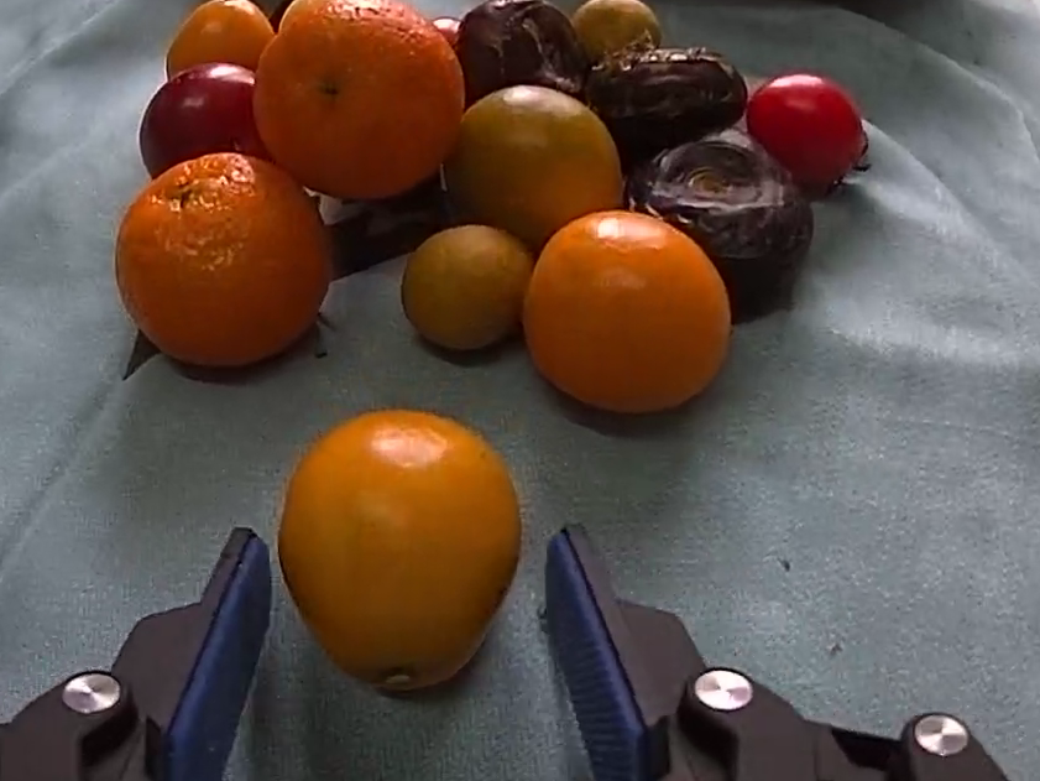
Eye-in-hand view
Operator: From the camera's view, is the claim 'the yellow-green fruit at (613, 24) is not left of the yellow fruit at (401, 516)' mistaken?
1: yes
2: no
Robot: 2: no
Operator: Going to the yellow fruit at (401, 516) after the yellow-green fruit at (613, 24), would the gripper head left or right?
1: right
2: left
Robot: 2: left
Operator: Tearing strips off a print of this image starting at its top, which of the yellow-green fruit at (613, 24) or the yellow fruit at (401, 516) is torn away first?
1: the yellow-green fruit
2: the yellow fruit
Robot: 1: the yellow-green fruit
Operator: Suppose you tipped the photo onto its side so its top edge faced right. Which of the yellow fruit at (401, 516) or the yellow-green fruit at (613, 24) would sit nearer the left edge?
1: the yellow-green fruit
2: the yellow fruit
Robot: 2: the yellow fruit
